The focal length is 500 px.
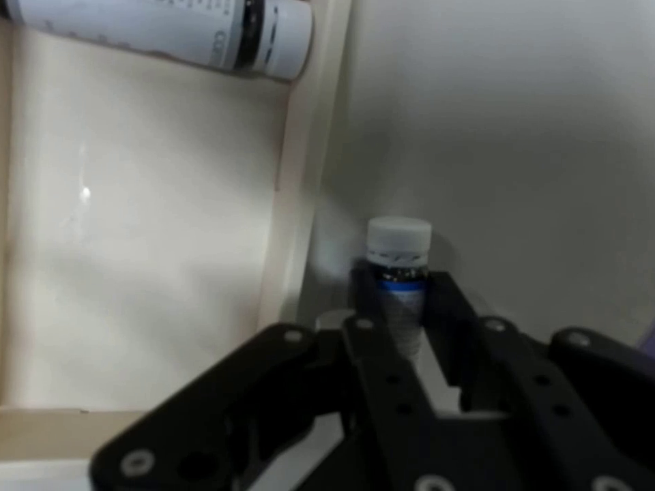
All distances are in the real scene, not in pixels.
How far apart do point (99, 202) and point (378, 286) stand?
94mm

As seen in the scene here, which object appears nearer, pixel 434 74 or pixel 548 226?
pixel 434 74

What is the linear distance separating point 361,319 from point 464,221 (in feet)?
0.294

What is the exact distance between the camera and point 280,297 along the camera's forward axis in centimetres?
16.7

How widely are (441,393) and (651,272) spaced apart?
11.5 centimetres

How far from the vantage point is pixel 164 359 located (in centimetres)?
17.4

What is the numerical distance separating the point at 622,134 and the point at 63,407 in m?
0.240

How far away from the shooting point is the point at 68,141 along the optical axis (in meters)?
0.149

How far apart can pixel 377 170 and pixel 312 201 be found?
0.117ft

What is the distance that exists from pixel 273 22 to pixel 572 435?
122 millimetres

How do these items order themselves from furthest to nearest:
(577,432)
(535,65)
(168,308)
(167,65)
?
(535,65)
(168,308)
(167,65)
(577,432)

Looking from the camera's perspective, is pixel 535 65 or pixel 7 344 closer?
pixel 7 344

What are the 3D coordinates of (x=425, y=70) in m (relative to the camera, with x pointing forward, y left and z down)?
(0.180, -0.035, -0.063)

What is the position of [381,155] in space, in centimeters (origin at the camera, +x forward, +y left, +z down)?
(18.3, -1.9, -3.3)

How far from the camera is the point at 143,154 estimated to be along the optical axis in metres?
0.156

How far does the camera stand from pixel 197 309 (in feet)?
0.569

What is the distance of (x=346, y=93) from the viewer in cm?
17.3

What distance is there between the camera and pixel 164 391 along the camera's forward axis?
0.177 meters

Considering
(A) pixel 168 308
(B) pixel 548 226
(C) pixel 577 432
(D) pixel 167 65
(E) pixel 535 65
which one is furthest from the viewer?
(B) pixel 548 226

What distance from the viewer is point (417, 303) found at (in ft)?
0.555

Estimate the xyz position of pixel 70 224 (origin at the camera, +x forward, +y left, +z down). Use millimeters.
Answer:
(154, 80, -7)

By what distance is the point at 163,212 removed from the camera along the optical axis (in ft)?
0.532

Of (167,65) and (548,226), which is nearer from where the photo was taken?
(167,65)
